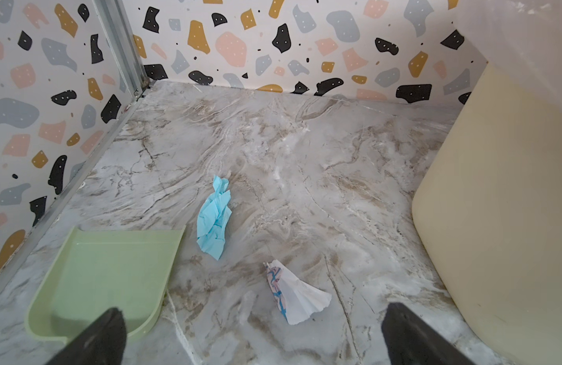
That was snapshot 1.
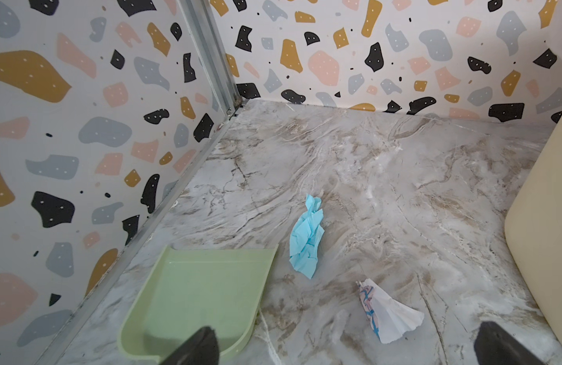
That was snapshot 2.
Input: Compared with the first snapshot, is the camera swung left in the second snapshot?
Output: yes
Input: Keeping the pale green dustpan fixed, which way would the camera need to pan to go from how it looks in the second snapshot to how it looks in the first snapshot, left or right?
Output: right
